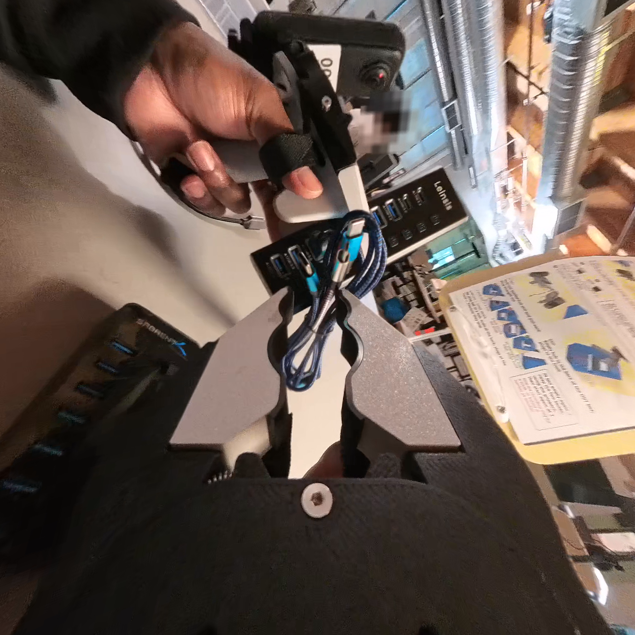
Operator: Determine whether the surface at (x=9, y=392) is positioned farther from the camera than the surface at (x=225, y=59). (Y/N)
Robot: N.
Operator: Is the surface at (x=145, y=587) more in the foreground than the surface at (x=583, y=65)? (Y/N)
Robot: Y.
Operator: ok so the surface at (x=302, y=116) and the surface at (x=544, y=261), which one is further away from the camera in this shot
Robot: The surface at (x=544, y=261).
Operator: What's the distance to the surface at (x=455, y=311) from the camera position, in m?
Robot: 0.510 m.
